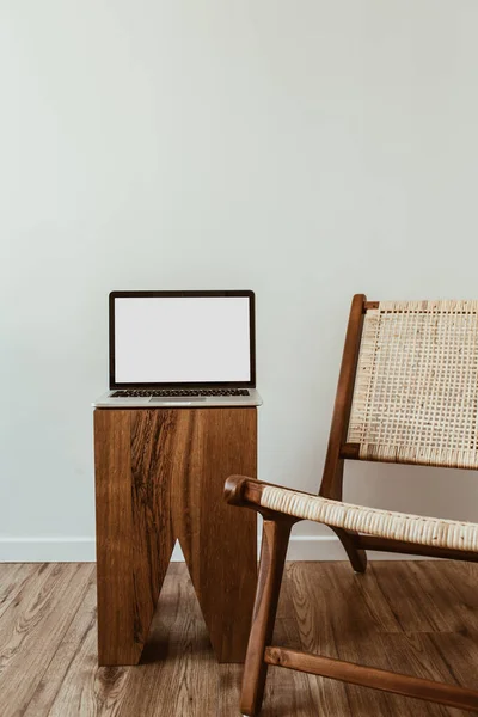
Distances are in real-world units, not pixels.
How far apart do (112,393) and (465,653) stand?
860 millimetres

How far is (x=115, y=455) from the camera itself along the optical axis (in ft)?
4.31

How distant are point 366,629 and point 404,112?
1273 millimetres

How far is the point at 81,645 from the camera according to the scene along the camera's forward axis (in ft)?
4.65

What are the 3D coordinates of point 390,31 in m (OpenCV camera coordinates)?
(0.39, -0.85, 1.86)

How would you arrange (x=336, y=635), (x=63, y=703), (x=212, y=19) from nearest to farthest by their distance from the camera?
(x=63, y=703)
(x=336, y=635)
(x=212, y=19)

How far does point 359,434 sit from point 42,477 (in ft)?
2.81

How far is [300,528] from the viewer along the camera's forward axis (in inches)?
76.4

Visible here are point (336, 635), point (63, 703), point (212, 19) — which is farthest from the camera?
point (212, 19)

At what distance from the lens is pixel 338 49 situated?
1857mm

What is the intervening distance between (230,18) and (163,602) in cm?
146

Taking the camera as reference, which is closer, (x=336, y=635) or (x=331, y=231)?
(x=336, y=635)

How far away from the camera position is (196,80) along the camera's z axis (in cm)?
185

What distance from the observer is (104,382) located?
1893 millimetres

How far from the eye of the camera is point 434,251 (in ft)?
6.22

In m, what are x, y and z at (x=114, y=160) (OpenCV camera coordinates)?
(-0.32, -0.51, 1.86)

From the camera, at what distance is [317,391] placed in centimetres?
192

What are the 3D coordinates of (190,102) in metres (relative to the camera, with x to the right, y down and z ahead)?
(-0.13, -0.66, 1.86)

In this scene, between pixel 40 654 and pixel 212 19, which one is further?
pixel 212 19

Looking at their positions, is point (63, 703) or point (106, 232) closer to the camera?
point (63, 703)

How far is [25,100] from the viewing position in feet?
6.07

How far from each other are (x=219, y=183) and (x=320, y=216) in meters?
0.28

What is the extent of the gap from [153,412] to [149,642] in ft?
1.60
